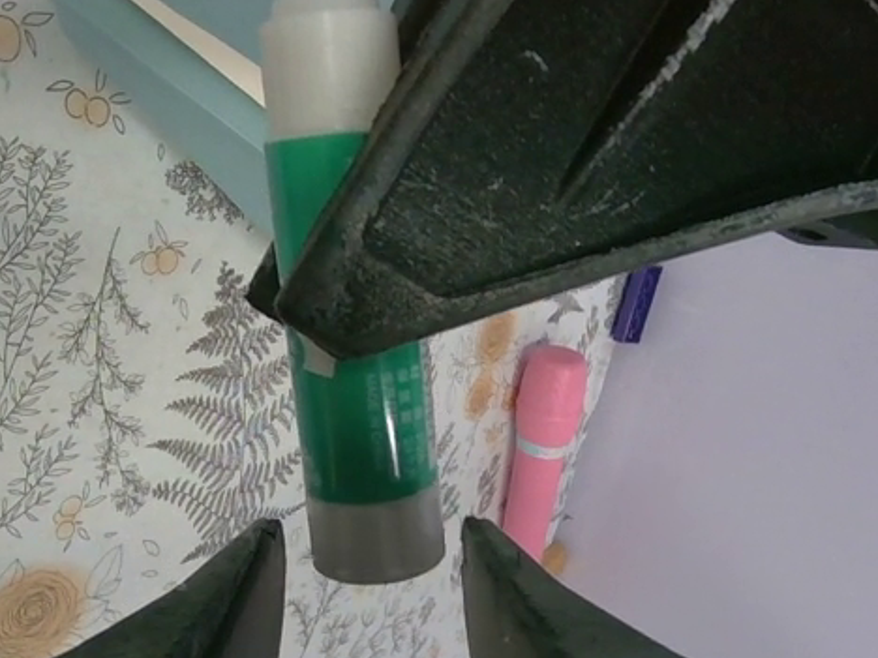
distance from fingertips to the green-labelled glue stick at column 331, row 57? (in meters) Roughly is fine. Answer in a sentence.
The fingertips are 0.08 metres from the green-labelled glue stick at column 331, row 57.
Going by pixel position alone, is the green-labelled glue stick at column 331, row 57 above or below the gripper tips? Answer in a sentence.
The green-labelled glue stick at column 331, row 57 appears above the gripper tips in the image.
